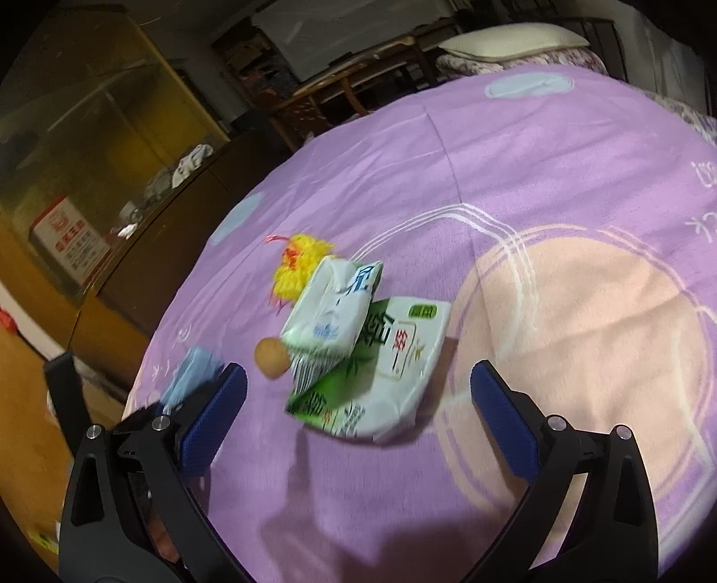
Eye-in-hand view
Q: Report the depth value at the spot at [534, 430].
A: 5.9 centimetres
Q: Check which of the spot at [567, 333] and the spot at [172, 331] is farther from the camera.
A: the spot at [172, 331]
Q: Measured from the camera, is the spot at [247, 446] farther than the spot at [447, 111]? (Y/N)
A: N
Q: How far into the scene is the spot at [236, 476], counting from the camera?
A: 14.1 centimetres
